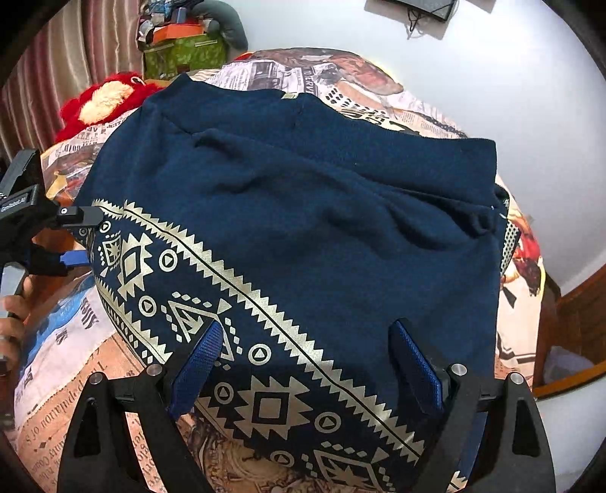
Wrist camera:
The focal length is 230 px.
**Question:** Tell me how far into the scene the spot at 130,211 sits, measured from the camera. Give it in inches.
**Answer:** 5.4

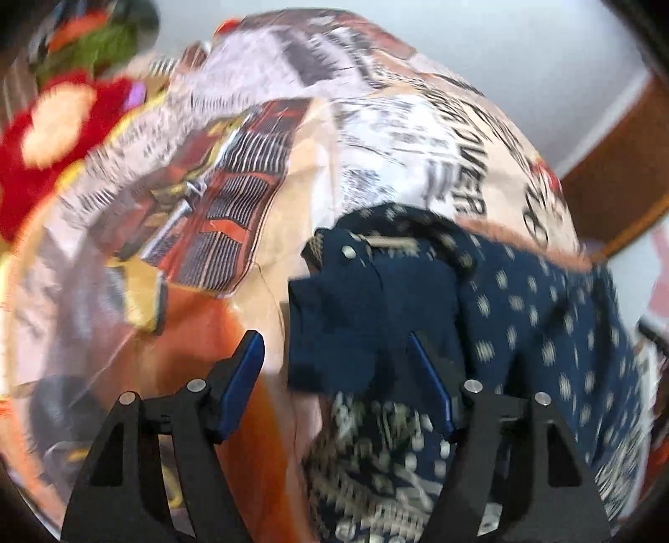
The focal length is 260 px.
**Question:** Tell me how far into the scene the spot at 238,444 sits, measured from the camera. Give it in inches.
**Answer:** 5.0

